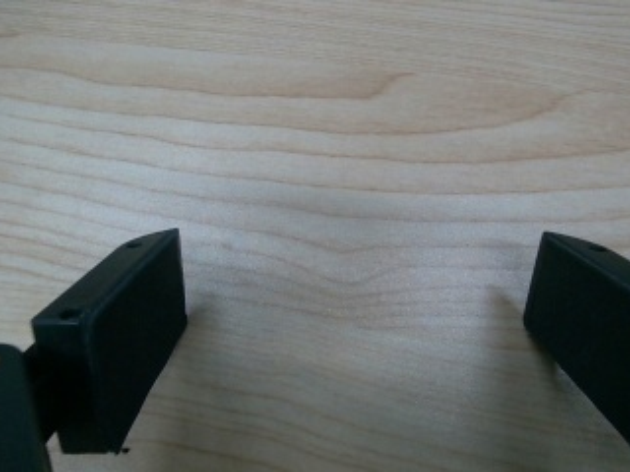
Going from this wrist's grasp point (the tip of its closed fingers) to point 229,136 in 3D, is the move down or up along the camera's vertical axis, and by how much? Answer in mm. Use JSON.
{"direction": "up", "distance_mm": 38}

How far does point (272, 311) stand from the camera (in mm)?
101

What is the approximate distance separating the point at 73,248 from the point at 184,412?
52 millimetres

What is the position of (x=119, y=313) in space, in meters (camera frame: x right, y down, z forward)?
(-0.028, 0.011, 0.061)

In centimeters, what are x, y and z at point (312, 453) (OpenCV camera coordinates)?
(-0.1, 4.5, 8.8)

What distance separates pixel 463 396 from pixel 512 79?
0.327 feet

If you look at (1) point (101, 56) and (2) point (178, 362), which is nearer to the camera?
(2) point (178, 362)

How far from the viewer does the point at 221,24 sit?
5.82 inches

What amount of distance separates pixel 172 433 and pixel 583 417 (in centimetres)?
8.7

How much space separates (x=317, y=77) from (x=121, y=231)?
0.248 feet

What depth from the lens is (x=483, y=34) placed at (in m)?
0.15

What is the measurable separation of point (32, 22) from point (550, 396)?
7.68 inches

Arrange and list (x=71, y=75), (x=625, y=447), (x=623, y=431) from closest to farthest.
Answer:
(x=623, y=431) < (x=625, y=447) < (x=71, y=75)

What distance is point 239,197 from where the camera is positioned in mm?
116

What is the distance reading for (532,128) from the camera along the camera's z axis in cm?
12.7

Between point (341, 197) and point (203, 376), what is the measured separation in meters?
0.06

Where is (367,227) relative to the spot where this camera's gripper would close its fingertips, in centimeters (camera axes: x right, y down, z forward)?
(0.6, -1.1, -0.1)

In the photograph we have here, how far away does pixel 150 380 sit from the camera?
0.07 m

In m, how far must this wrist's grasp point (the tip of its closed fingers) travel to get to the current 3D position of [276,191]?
0.03

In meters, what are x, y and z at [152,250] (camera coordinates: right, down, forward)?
(-0.028, 0.003, 0.073)

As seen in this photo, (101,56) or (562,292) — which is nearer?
(562,292)

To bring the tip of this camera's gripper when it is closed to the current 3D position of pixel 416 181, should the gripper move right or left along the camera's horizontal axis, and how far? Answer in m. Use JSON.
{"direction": "right", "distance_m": 0.020}

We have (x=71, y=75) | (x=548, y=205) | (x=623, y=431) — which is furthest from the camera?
(x=71, y=75)

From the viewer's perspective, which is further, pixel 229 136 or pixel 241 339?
pixel 229 136

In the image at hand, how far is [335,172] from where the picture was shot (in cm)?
12.0

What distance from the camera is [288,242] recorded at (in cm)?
11.0

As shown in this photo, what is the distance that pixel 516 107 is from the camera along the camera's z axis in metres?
0.13
